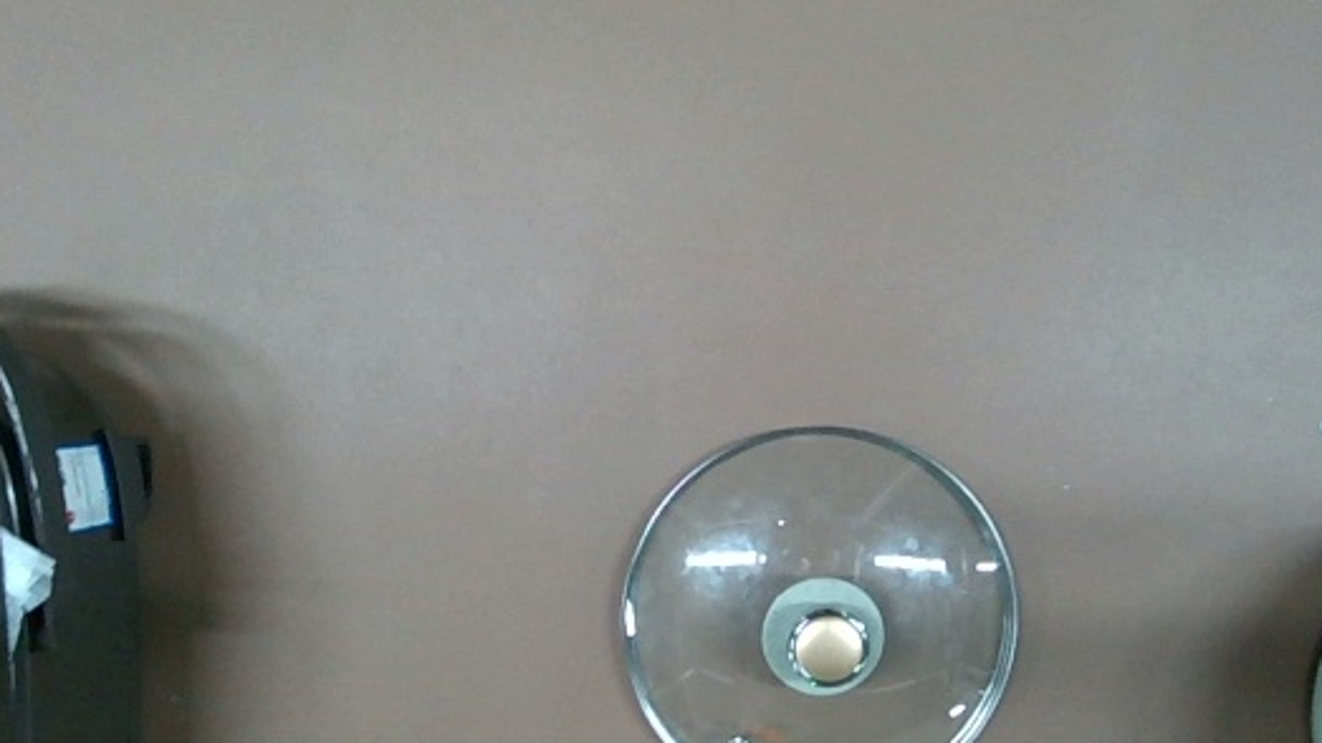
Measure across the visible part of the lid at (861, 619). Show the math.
Real size ≈ 24.1 cm
Edges: (623, 619), (1017, 619)
Apparent size = 1017 - 623 = 394 px
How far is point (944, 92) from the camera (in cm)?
57.2
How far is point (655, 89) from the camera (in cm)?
57.9
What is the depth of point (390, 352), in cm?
60.0
